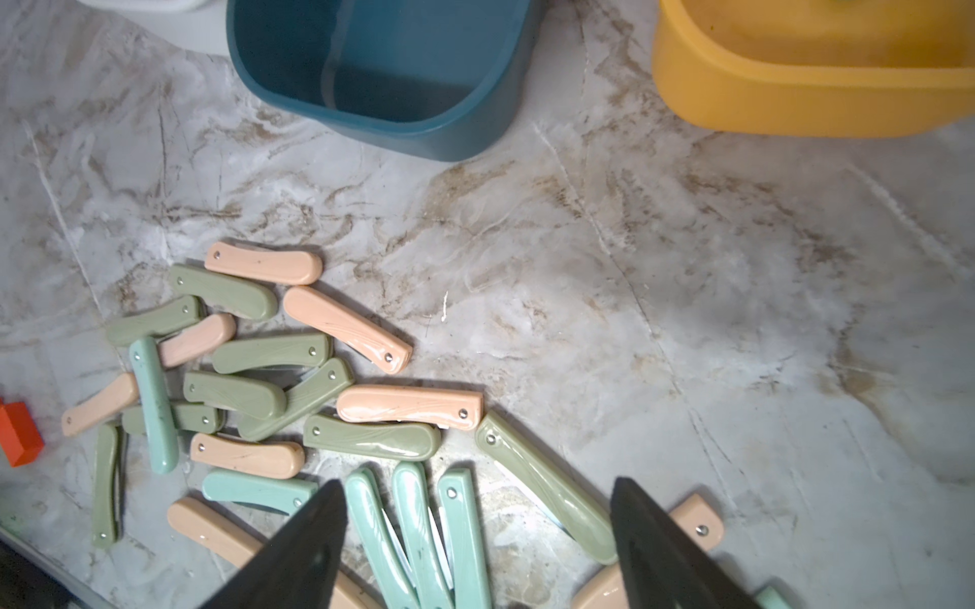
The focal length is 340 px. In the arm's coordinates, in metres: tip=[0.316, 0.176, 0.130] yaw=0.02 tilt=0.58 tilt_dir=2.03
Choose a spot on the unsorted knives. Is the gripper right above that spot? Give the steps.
Unsorted knives: pixel (409, 403)
Where the gripper would land: (533, 404)
Gap right in the picture ≈ -0.075 m
Gap up in the picture ≈ -0.001 m
Picture right, in the arm's axes = (cos(yaw), sin(yaw)) = (cos(0.02), sin(0.02)) = (1.000, 0.020)
Picture up, in the arm's axes = (-sin(yaw), cos(yaw)) = (-0.020, 1.000)
Move = gap right × picture right + gap up × picture up = -0.075 × (1.000, 0.020) + (-0.001) × (-0.020, 1.000) = (-0.075, -0.003) m
Goal = tip + move = (0.316, 0.176) + (-0.075, -0.003) = (0.241, 0.173) m
Length of the move = √((-0.075)² + (-0.003)²) = 0.075 m
Lined up (within 0.02 m)? 0.075 ≥ 0.02, so no
